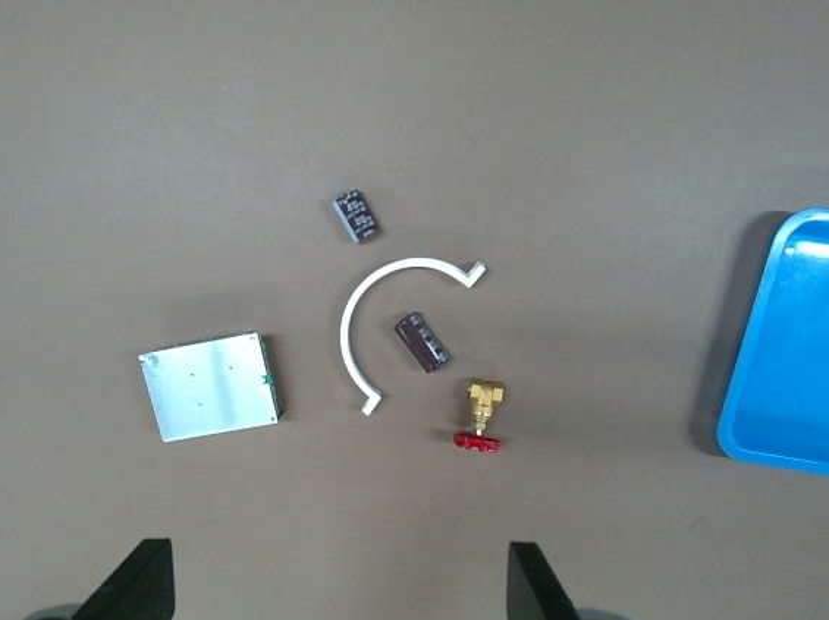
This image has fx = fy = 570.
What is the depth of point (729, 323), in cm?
59.9
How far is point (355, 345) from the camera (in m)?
0.62
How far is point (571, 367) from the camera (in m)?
0.61
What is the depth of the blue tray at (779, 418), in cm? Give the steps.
Physical size: about 24.7 cm
Edge pixels: (779, 229), (779, 466)
Size in pixels = 466 - 229 = 237 px
Depth = focal length * physical size / size in pixels = 570 * 24.7 / 237 = 59.4 cm
